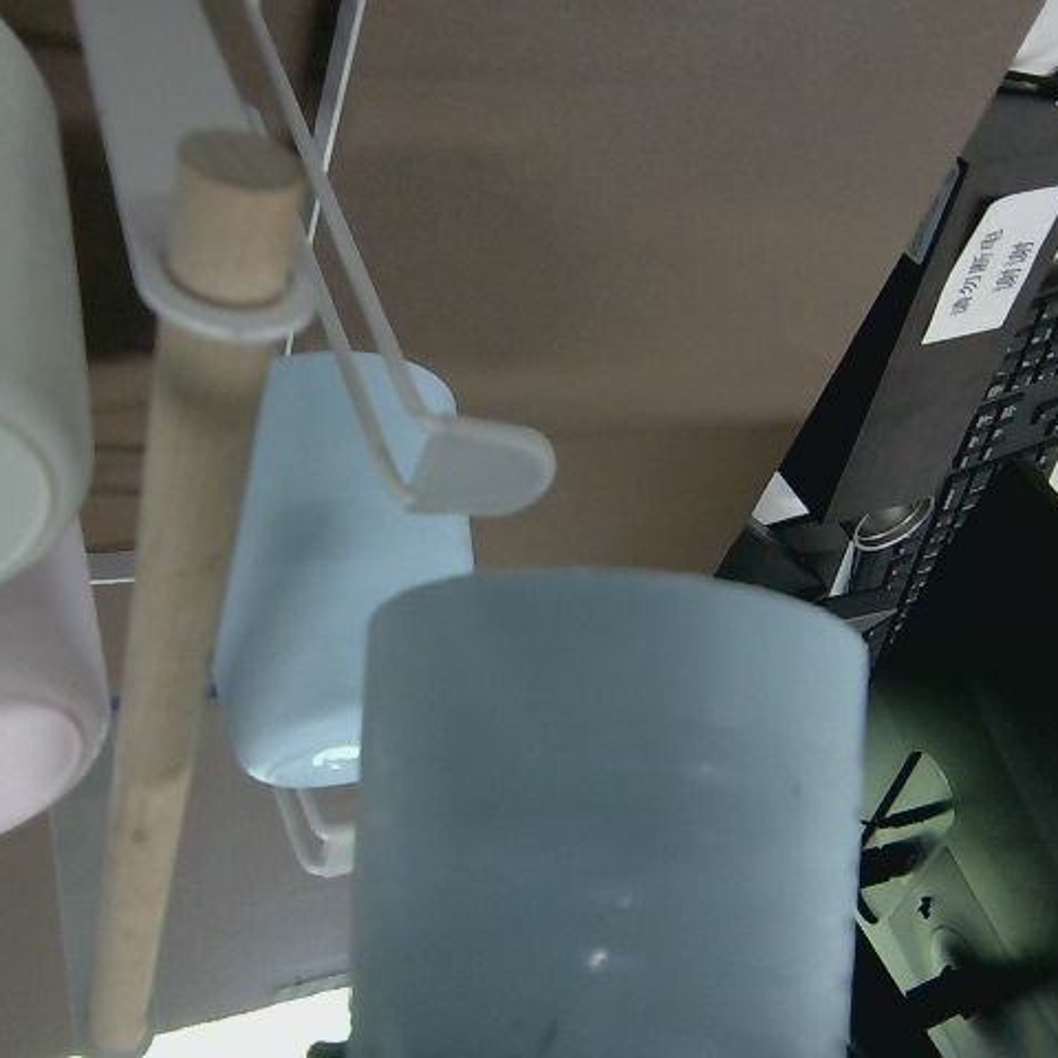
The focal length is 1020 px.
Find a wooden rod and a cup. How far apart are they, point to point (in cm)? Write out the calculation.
Wooden rod: at (234, 232), depth ≈ 10.7 cm
Cup: at (607, 854), depth ≈ 9.2 cm
Gap in the image plane ≈ 7.1 cm
Depth gap = 10.7 - 9.2 = 1.5 cm
Distance = √(gap in the image plane² + depth gap²) = √(7.1² + 1.5²) = 7.3 cm
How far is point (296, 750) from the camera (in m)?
0.206
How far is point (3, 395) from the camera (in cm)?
12.9
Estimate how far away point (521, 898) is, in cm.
9.3
